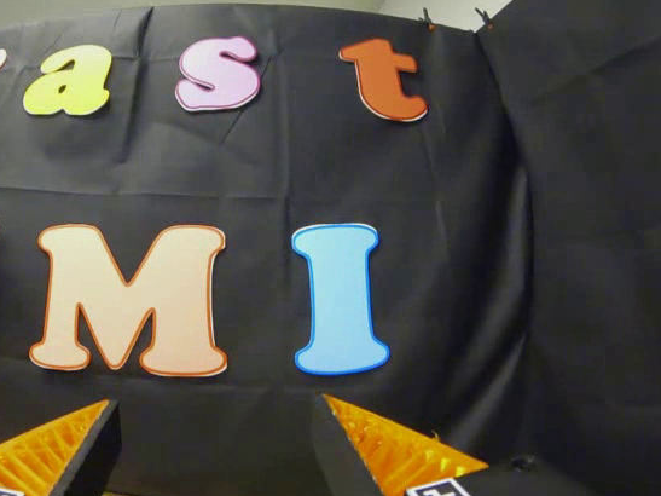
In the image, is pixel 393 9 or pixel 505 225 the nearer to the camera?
pixel 505 225

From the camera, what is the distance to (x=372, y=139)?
80.4cm

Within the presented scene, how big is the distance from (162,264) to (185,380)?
240mm

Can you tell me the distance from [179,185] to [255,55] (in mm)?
416

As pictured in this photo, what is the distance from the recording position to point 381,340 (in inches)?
27.71

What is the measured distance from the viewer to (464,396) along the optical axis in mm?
757

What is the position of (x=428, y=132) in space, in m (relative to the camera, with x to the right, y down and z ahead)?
(0.240, -0.291, 0.845)

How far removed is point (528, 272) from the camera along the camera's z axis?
833mm

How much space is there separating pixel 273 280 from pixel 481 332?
468mm

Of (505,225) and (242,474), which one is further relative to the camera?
(505,225)

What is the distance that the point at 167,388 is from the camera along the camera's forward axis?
58.8 centimetres

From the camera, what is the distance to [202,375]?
0.609 metres

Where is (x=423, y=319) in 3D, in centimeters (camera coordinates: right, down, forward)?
(18.7, 15.6, 73.4)

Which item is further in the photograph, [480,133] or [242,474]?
[480,133]

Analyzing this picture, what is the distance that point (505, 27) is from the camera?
0.877m

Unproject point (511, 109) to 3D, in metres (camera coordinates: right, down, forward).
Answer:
(0.520, -0.398, 0.911)

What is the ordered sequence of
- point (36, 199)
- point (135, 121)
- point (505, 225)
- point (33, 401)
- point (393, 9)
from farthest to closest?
point (393, 9) → point (505, 225) → point (135, 121) → point (36, 199) → point (33, 401)

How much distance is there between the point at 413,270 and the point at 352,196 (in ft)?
0.666

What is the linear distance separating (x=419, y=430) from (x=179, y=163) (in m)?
0.785

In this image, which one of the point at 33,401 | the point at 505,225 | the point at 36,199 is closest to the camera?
the point at 33,401

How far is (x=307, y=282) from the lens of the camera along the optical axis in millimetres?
697

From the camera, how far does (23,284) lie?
0.545 metres

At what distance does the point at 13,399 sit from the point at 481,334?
956mm
